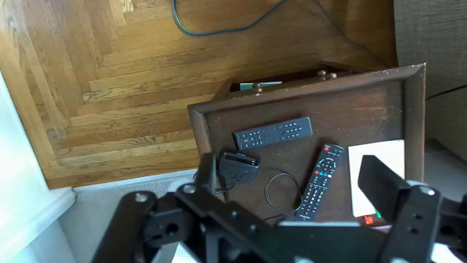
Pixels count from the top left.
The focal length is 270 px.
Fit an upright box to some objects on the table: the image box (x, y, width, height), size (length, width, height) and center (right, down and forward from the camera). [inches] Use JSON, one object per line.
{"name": "black remote control", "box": [233, 117, 79, 33], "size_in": [6.8, 1.8, 1.0], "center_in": [3.5, 0.1, 24.4]}

